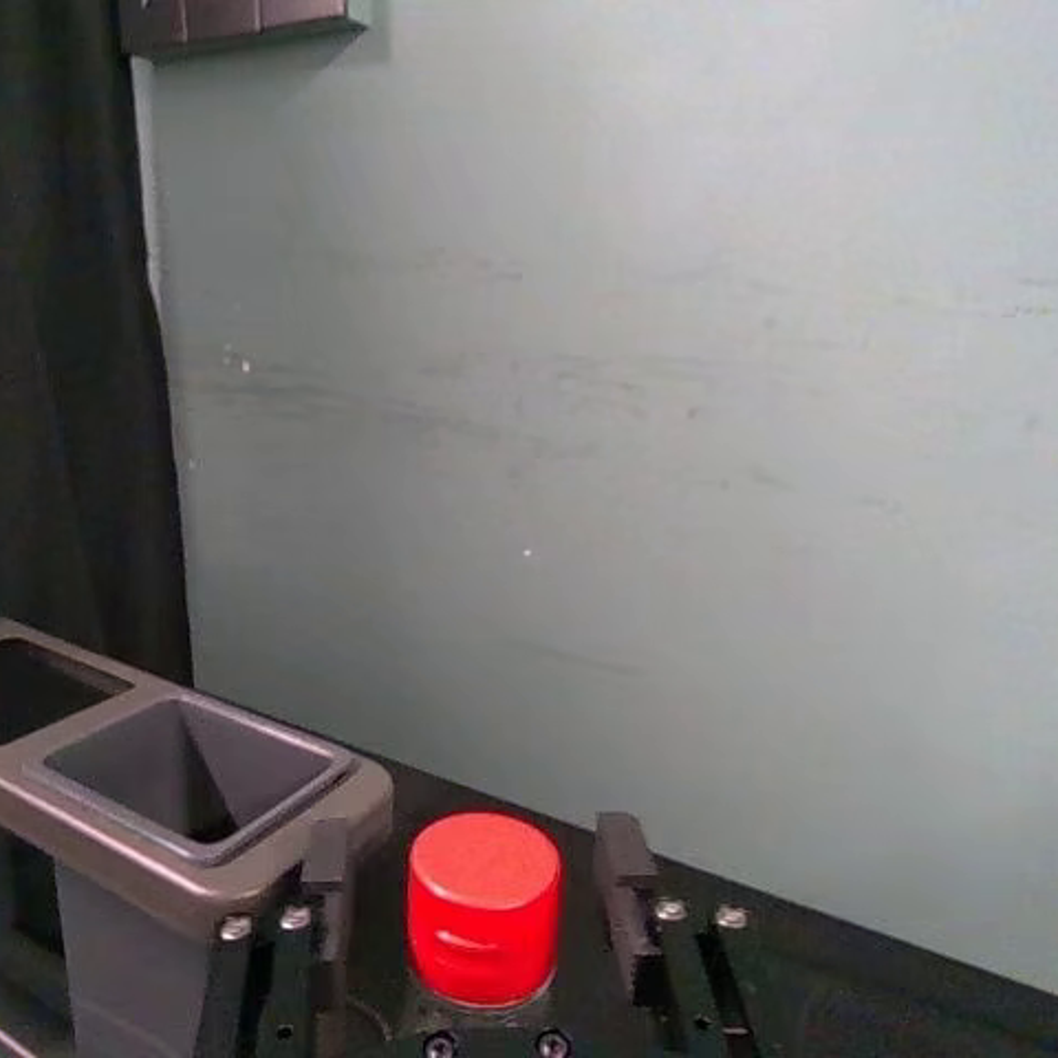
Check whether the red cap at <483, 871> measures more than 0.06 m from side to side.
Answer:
No
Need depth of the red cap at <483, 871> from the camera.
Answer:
Depth: 0.159 m.
